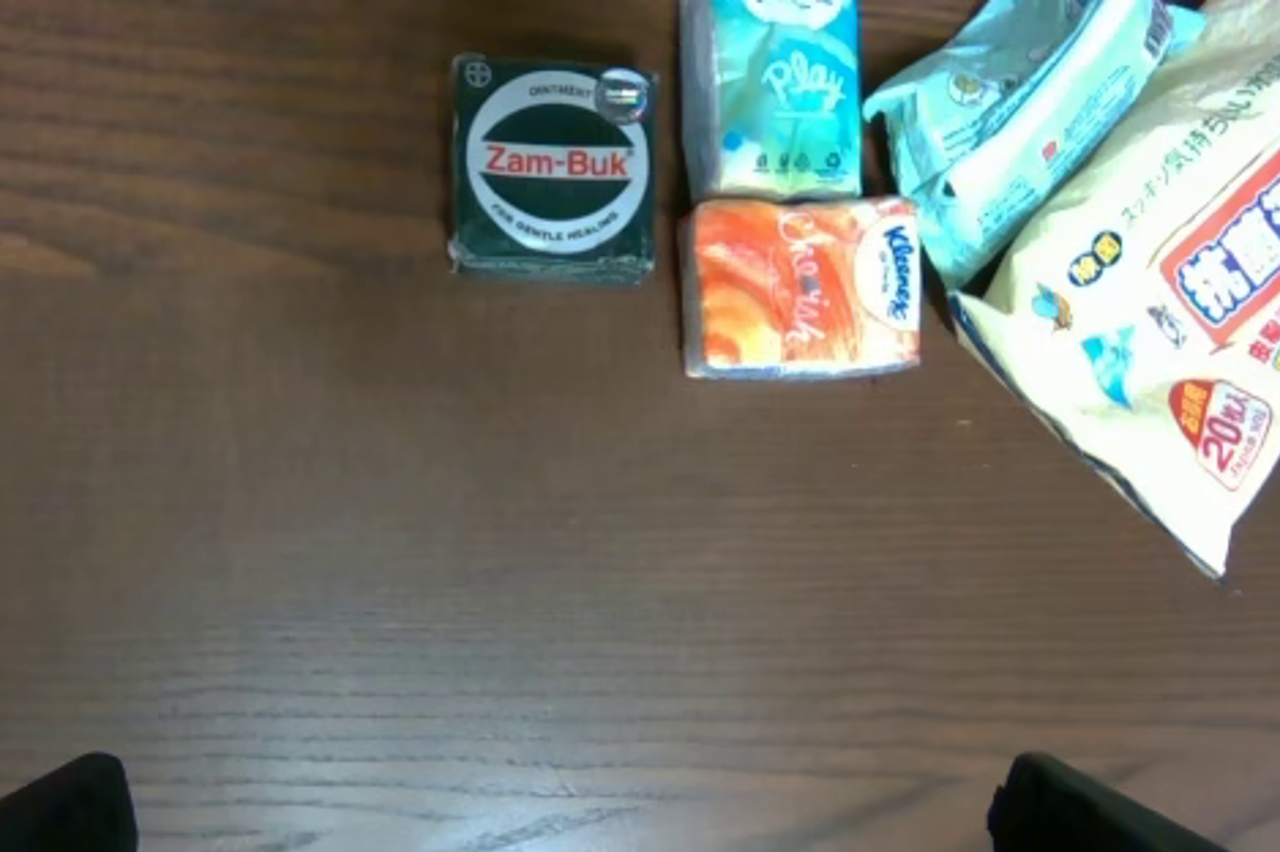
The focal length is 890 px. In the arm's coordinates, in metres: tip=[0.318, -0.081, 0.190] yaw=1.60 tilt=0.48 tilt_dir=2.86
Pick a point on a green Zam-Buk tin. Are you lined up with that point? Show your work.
Green Zam-Buk tin: pixel (555, 118)
Where the gripper would land: (461, 594)
Gap right in the picture ≈ 0.026 m
Gap up in the picture ≈ 0.148 m
Picture right, in the arm's axes = (cos(yaw), sin(yaw)) = (cos(1.60), sin(1.60)) = (-0.029, 1.000)
Picture up, in the arm's axes = (-sin(yaw), cos(yaw)) = (-1.000, -0.029)
Move = gap right × picture right + gap up × picture up = 0.026 × (-0.029, 1.000) + 0.148 × (-1.000, -0.029) = (-0.149, 0.022) m
Goal = tip + move = (0.318, -0.081) + (-0.149, 0.022) = (0.169, -0.059) m
Length of the move = √((-0.149)² + 0.022²) = 0.151 m
Lined up (within 0.02 m)? 0.151 ≥ 0.02, so no
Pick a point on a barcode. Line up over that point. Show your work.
Barcode: pixel (1155, 50)
Where the gripper would land: (461, 594)
Gap right in the picture ≈ 0.216 m
Gap up in the picture ≈ 0.176 m
Picture right, in the arm's axes = (cos(yaw), sin(yaw)) = (cos(1.60), sin(1.60)) = (-0.029, 1.000)
Picture up, in the arm's axes = (-sin(yaw), cos(yaw)) = (-1.000, -0.029)
Move = gap right × picture right + gap up × picture up = 0.216 × (-0.029, 1.000) + 0.176 × (-1.000, -0.029) = (-0.182, 0.211) m
Goal = tip + move = (0.318, -0.081) + (-0.182, 0.211) = (0.136, 0.130) m
Length of the move = √((-0.182)² + 0.211²) = 0.279 m
Lined up before the move (within 0.02 m)? 0.279 ≥ 0.02, so no
